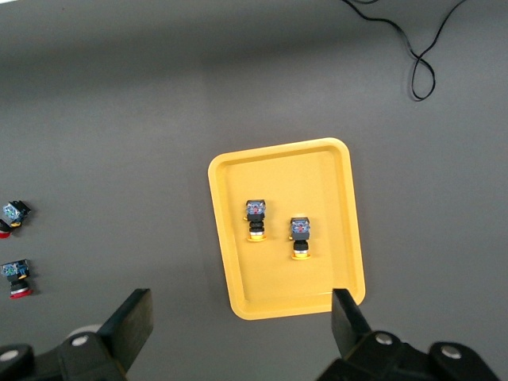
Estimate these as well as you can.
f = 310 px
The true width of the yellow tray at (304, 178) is 10 inches.
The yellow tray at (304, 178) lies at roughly 23 inches from the camera.
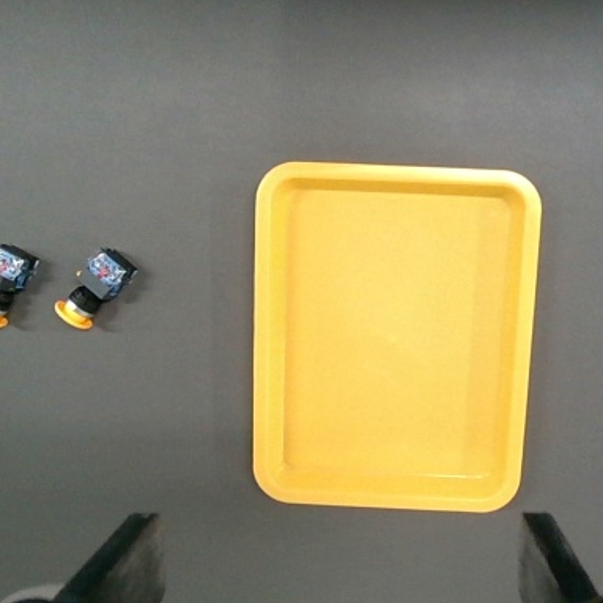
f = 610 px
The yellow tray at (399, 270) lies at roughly 24 inches from the camera.
